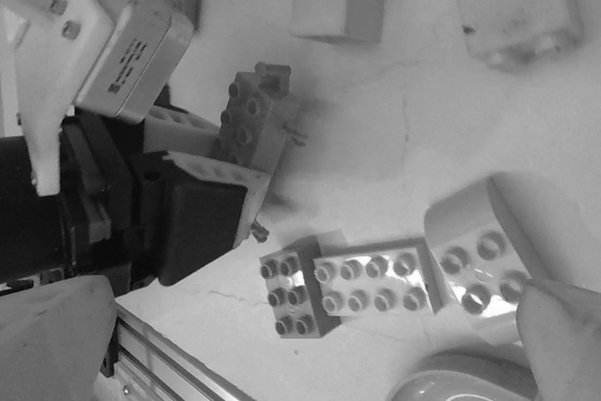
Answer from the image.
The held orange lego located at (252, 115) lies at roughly 201 mm from the camera.
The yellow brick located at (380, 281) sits 113 mm from the gripper's fingertips.
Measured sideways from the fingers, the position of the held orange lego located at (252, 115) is 31 mm to the left.
